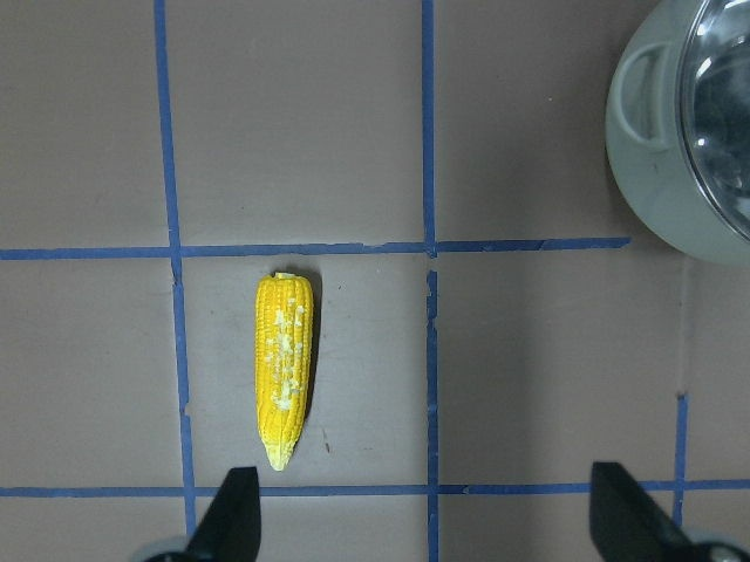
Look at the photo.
* **claw alignment to the corn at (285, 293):** 9 cm left and 2 cm up
* **remaining stroke from fingertips to the corn:** 32 cm
